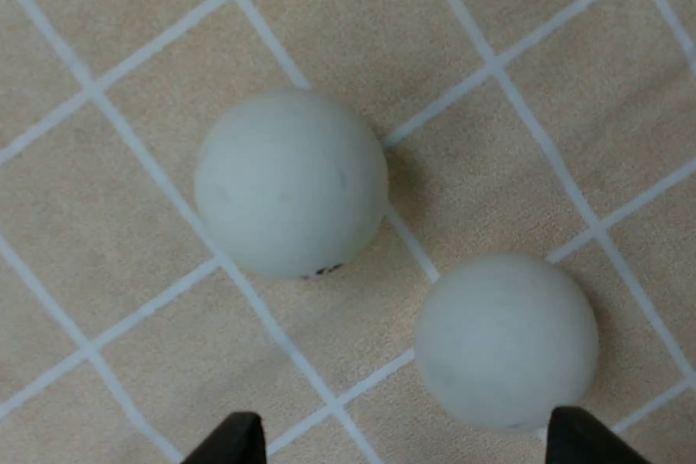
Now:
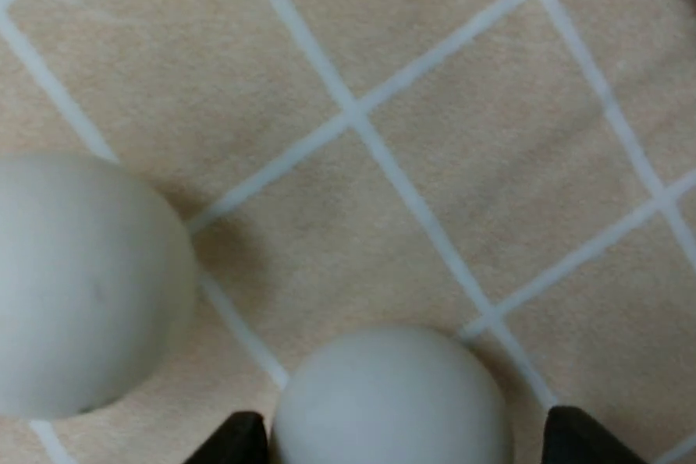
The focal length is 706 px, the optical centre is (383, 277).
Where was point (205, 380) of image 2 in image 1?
[375, 274]
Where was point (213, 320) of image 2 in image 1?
[383, 227]
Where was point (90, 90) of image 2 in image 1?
[302, 49]
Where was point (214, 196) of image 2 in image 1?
[388, 130]
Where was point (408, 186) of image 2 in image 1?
[534, 123]
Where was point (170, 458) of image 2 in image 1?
[346, 335]
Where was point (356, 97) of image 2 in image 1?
[496, 53]
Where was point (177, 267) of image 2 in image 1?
[382, 169]
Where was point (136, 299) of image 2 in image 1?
[362, 185]
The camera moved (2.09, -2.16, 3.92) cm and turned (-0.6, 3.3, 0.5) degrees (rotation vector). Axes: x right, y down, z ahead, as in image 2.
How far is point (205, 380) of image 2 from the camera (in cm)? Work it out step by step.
In image 1: (375, 274)
Lens distortion: small
With the camera's turn undone = (375, 274) rotated by (0.6, -3.3, -0.5) degrees = (334, 267)
Disparity in x = 334 - 205 = 129 px
Pixels from centre = 334 - 383 = -49 px
Depth = (focal length × move right - pixels from centre × move ahead) / disparity = (706 × 2.09 - (-49) × 3.92) / 129 = (1475.54 - (-192.08)) / 129 = 1667.62 / 129 = 12.9 cm
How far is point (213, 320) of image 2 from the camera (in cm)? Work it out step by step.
In image 1: (383, 227)
Lens distortion: small
With the camera's turn undone = (383, 227) rotated by (0.6, -3.3, -0.5) degrees = (342, 220)
Disparity in x = 342 - 213 = 129 px
Pixels from centre = 342 - 383 = -41 px
Depth = (focal length × move right - pixels from centre × move ahead) / disparity = (706 × 2.09 - (-41) × 3.92) / 129 = (1475.54 - (-160.72)) / 129 = 1636.26 / 129 = 12.7 cm
